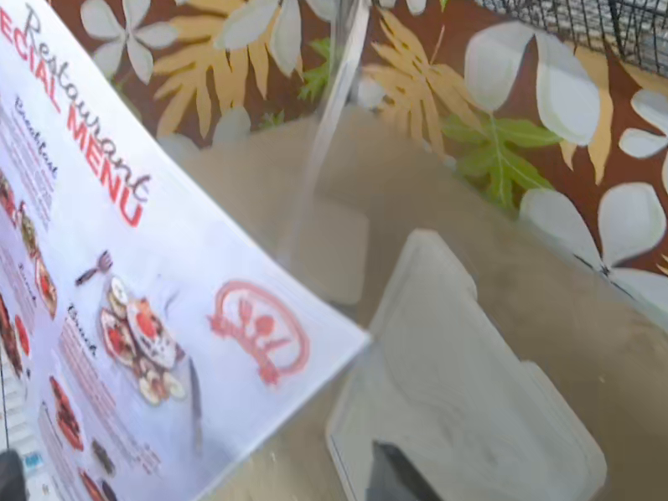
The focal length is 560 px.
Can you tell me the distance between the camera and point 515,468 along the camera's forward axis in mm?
346

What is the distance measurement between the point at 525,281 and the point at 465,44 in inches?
11.51

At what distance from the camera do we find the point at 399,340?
1.424 feet

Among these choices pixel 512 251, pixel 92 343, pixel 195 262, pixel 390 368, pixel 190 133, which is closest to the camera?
pixel 195 262

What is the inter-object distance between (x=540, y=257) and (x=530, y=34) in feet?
0.781

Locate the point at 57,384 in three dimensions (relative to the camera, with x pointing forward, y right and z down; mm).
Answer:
(179, -91, 42)

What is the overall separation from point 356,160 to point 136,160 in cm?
75.3

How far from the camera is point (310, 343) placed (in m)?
0.099

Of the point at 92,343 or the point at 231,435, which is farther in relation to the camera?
the point at 92,343

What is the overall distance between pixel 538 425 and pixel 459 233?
17.07 inches

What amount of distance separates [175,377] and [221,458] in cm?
1.8

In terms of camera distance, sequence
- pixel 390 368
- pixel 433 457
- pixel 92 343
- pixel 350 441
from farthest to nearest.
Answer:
1. pixel 350 441
2. pixel 390 368
3. pixel 433 457
4. pixel 92 343

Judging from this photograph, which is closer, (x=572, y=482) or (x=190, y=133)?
(x=572, y=482)

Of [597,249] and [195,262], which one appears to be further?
[597,249]

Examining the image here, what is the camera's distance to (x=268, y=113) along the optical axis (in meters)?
0.966

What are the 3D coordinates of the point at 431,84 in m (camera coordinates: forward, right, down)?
(0.855, 0.134, -0.228)

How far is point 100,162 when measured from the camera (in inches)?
4.85

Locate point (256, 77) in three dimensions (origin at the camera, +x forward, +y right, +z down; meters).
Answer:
(0.910, -0.128, -0.267)

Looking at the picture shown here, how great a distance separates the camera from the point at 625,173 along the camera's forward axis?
0.675 meters

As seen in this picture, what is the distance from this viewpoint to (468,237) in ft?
2.452

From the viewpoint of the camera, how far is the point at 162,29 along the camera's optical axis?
0.763 m

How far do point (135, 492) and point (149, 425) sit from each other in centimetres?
3.0

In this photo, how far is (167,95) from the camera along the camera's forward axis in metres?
0.829
